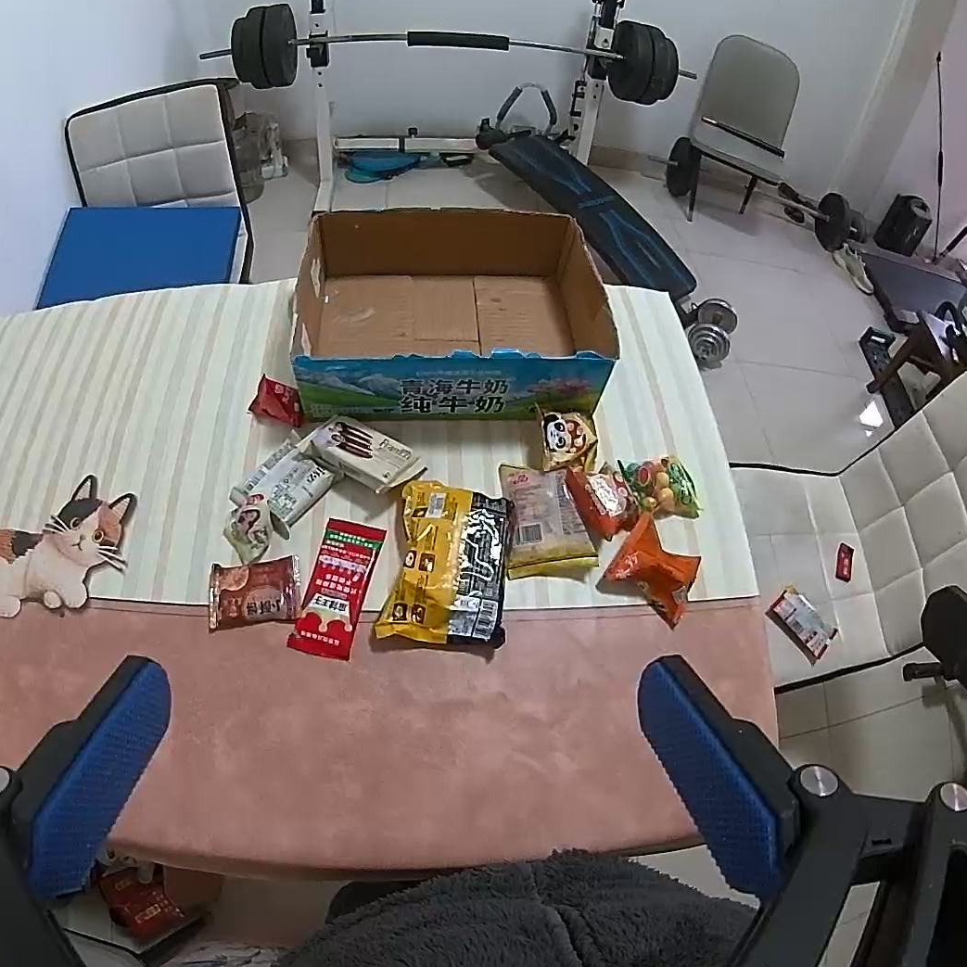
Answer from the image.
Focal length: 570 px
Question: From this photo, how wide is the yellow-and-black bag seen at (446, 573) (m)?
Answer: ~0.088 m.

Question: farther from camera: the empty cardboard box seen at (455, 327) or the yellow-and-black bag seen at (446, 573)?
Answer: The empty cardboard box.

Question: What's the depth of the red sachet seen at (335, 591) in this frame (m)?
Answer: ~0.470 m.

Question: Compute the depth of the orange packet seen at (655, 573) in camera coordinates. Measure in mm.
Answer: ~459 mm.

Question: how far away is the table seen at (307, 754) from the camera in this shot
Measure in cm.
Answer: ~40.7 cm.

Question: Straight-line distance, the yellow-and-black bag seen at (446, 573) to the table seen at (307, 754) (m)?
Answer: ~0.184 m.

